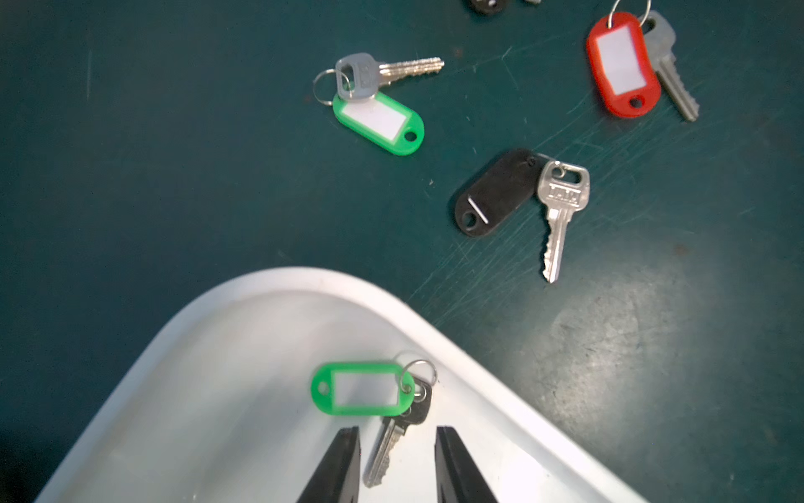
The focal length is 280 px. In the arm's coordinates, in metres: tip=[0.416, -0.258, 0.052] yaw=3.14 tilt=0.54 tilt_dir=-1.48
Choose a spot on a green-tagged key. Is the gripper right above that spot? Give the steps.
Green-tagged key: pixel (358, 388)
Where the gripper would land: (401, 395)
Offset right in the image ≈ -0.019 m
Offset up in the image ≈ 0.002 m
Image right, in the arm's axes = (cos(yaw), sin(yaw)) = (cos(3.14), sin(3.14)) = (-1.000, 0.002)
Image up, in the arm's axes = (-sin(yaw), cos(yaw)) = (-0.002, -1.000)
Move = offset right · image right + offset up · image up = -0.019 · (-1.000, 0.002) + 0.002 · (-0.002, -1.000) = (0.019, -0.002) m
Target = tip + move = (0.416, -0.258) + (0.019, -0.002) = (0.435, -0.260) m
Length of the move = √(0.019² + (-0.002)²) = 0.019 m
Lined up (within 0.02 m)? 0.019 < 0.02, so yes
